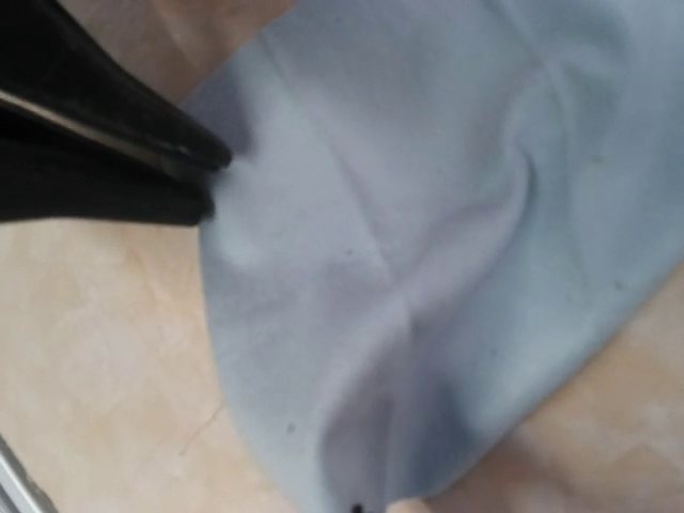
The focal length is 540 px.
How much more depth does the spot at <58, 315> have than the spot at <297, 176>?
Answer:
about 3.2 cm
Camera-to-spot at <543, 465> range?
Answer:
about 10.4 cm
Which one is less deep in the scene, the spot at <184, 332> or the spot at <401, 282>?
Answer:
the spot at <401, 282>
depth from camera for the spot at <573, 298>
Answer:
about 9.8 cm
What's the depth to the spot at <433, 292>?
Answer:
about 10.6 cm
